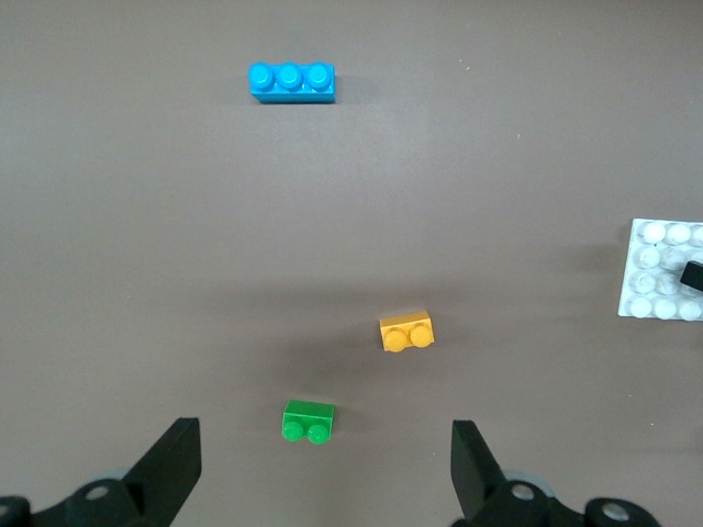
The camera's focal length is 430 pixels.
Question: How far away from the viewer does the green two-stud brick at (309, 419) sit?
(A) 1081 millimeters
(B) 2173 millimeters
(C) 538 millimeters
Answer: C

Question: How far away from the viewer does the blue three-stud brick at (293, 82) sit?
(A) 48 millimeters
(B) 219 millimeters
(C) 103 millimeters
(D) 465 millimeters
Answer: D

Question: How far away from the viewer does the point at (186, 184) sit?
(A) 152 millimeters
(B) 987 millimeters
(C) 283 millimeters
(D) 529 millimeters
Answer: D

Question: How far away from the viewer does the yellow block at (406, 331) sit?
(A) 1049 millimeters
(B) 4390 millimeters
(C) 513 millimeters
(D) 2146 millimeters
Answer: C

